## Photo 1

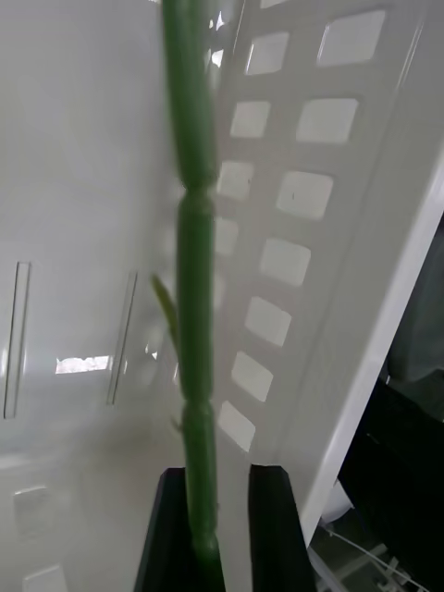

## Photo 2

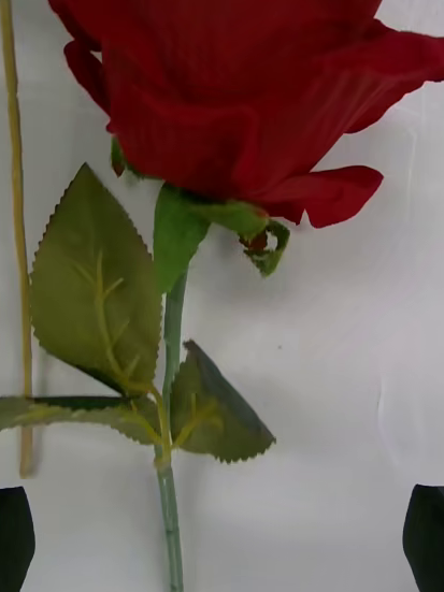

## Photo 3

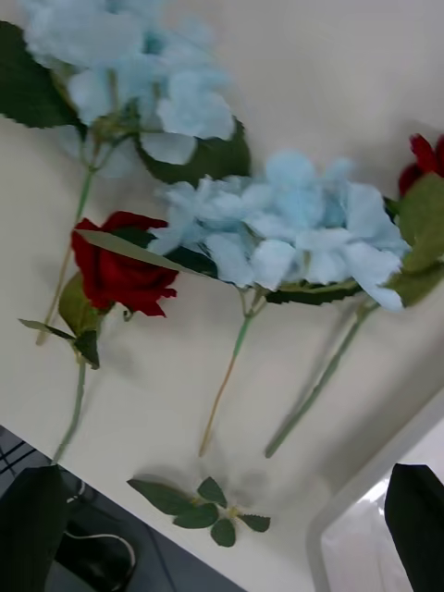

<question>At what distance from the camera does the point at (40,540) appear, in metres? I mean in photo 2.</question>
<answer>0.170 m.</answer>
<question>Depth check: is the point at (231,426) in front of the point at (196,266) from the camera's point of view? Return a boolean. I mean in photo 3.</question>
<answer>False</answer>
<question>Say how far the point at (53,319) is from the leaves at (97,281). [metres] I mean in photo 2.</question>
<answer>0.018 m.</answer>
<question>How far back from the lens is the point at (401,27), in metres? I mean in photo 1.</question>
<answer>0.104 m.</answer>
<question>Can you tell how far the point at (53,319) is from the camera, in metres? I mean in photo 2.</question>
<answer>0.122 m.</answer>
